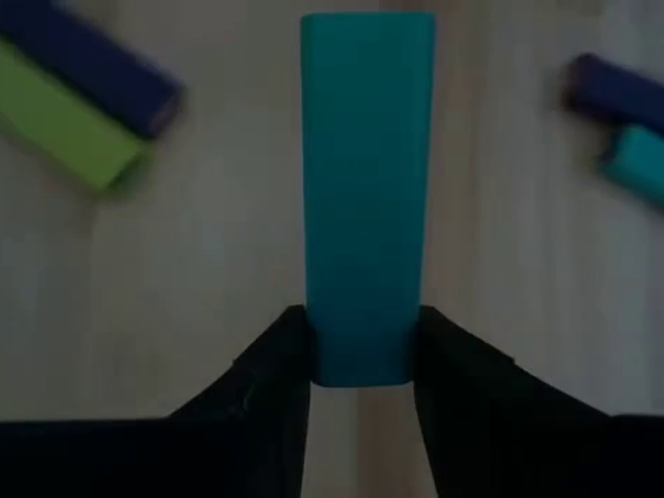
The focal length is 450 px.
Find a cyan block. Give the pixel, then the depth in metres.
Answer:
[364, 194], 0.090 metres

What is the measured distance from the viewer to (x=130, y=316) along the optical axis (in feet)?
0.56

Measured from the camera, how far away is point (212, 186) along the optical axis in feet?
0.60

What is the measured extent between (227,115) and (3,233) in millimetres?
99

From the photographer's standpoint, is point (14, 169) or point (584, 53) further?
point (584, 53)

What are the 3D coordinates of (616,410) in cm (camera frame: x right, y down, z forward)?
(13.0, 7.4, 20.8)

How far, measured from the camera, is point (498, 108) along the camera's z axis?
21.4 cm

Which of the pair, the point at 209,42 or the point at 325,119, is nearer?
the point at 325,119

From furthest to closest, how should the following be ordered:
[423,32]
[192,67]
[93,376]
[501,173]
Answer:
[501,173] > [192,67] > [93,376] > [423,32]

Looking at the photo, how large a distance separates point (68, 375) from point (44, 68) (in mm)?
117

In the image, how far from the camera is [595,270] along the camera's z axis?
0.704 feet

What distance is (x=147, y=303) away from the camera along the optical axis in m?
0.17

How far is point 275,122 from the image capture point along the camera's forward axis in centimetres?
19.2

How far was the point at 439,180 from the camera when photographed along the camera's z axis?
0.20 m

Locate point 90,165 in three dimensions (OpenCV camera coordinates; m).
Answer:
(-0.090, -0.031, 0.163)

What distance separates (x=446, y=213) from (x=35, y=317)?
17.3 cm

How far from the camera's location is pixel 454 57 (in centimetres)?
21.3

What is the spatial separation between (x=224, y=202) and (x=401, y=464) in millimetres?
131
